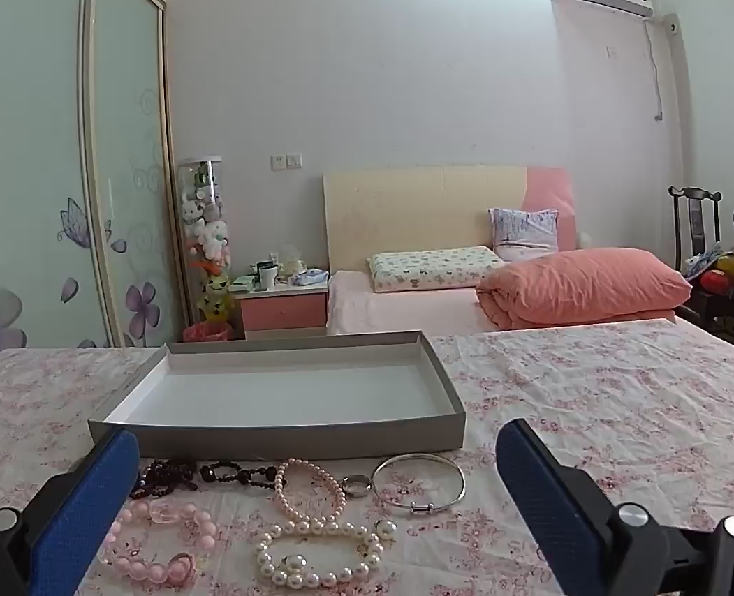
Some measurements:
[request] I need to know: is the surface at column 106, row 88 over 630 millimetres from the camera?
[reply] Yes.
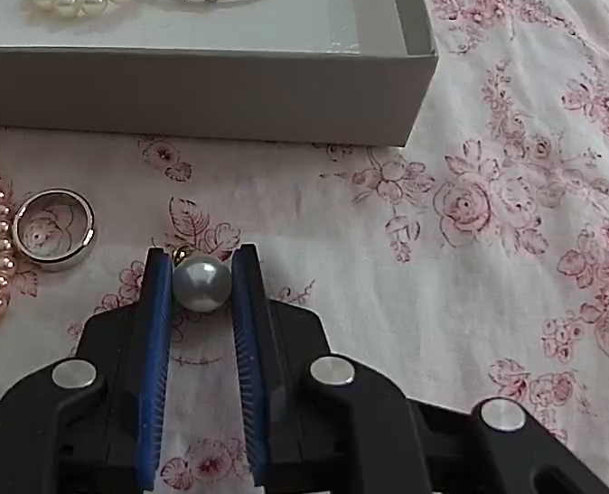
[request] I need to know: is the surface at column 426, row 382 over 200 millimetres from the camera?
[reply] No.
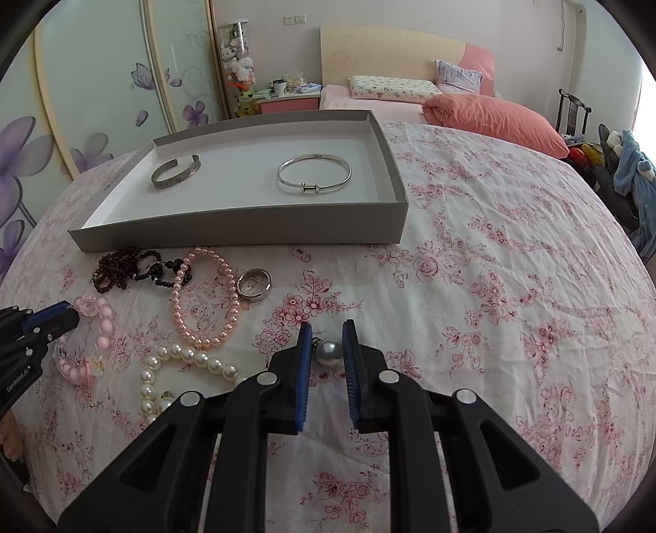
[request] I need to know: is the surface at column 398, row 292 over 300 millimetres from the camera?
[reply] No.
